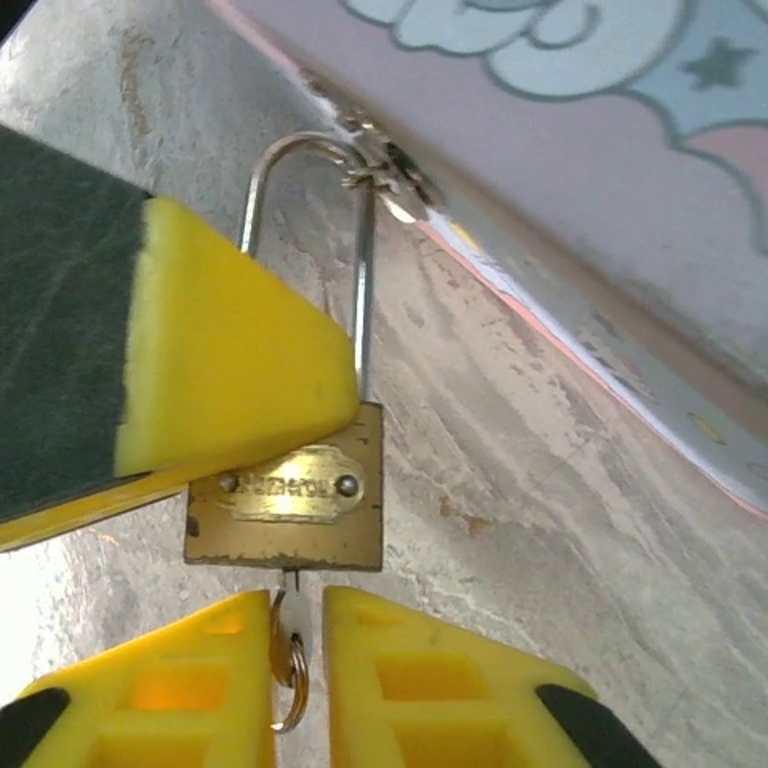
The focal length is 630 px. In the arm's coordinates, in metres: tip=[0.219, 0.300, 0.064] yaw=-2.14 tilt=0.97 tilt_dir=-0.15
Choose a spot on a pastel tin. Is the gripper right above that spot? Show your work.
Pastel tin: pixel (616, 194)
Going straight down, the gripper lands at: (311, 621)
Error right in the picture ≈ 0.053 m
Error up in the picture ≈ 0.036 m
Picture right, in the arm's axes = (cos(yaw), sin(yaw)) = (cos(-2.14), sin(-2.14)) = (-0.539, -0.842)
Picture up, in the arm's axes = (-sin(yaw), cos(yaw)) = (0.842, -0.539)
Move = error right * picture right + error up * picture up = 0.053 * (-0.539, -0.842) + 0.036 * (0.842, -0.539) = (0.002, -0.064) m
New position = tip + move = (0.219, 0.300) + (0.002, -0.064) = (0.221, 0.236) m
Distance to move = sqrt(0.002^2 + (-0.064)^2) = 0.064 m
Lined up (within 0.02 m)? 0.064 >= 0.02, so no
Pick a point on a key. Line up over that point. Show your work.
Key: pixel (288, 653)
Going straight down, the gripper lands at: (311, 621)
Error right in the picture ≈ -0.005 m
Error up in the picture ≈ -0.004 m
Picture right, in the arm's axes = (cos(yaw), sin(yaw)) = (cos(-2.14), sin(-2.14)) = (-0.539, -0.842)
Picture up, in the arm's axes = (-sin(yaw), cos(yaw)) = (0.842, -0.539)
Move = error right * picture right + error up * picture up = -0.005 * (-0.539, -0.842) + (-0.004) * (0.842, -0.539) = (-0.001, 0.006) m
New position = tip + move = (0.219, 0.300) + (-0.001, 0.006) = (0.218, 0.306) m
Distance to move = sqrt((-0.001)^2 + 0.006^2) = 0.006 m
Lined up already (within 0.02 m)? 0.006 < 0.02, so yes
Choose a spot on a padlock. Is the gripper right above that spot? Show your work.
Padlock: pixel (287, 488)
Going straight down, the gripper lands at: (311, 621)
Error right in the picture ≈ 0.003 m
Error up in the picture ≈ 0.017 m
Picture right, in the arm's axes = (cos(yaw), sin(yaw)) = (cos(-2.14), sin(-2.14)) = (-0.539, -0.842)
Picture up, in the arm's axes = (-sin(yaw), cos(yaw)) = (0.842, -0.539)
Move = error right * picture right + error up * picture up = 0.003 * (-0.539, -0.842) + 0.017 * (0.842, -0.539) = (0.013, -0.012) m
New position = tip + move = (0.219, 0.300) + (0.013, -0.012) = (0.232, 0.288) m
Distance to move = sqrt(0.013^2 + (-0.012)^2) = 0.018 m
Lined up (within 0.02 m)? 0.018 < 0.02, so yes
